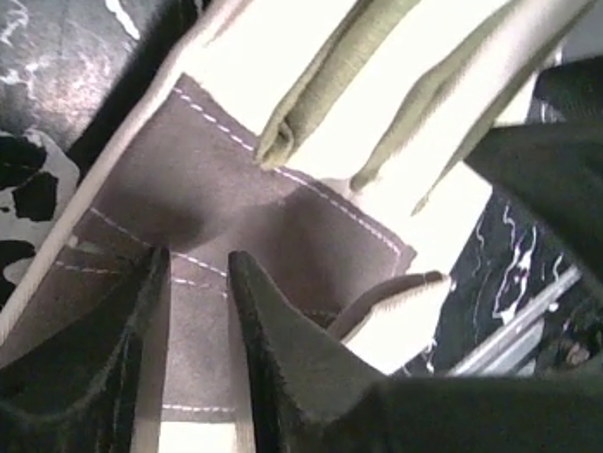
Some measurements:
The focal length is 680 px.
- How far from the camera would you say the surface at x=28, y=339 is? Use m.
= 0.134
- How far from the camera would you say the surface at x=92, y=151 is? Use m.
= 0.127
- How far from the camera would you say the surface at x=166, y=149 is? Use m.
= 0.133
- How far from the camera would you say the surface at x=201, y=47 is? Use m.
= 0.124
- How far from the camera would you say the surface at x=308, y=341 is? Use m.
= 0.095
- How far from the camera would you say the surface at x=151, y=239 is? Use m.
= 0.144
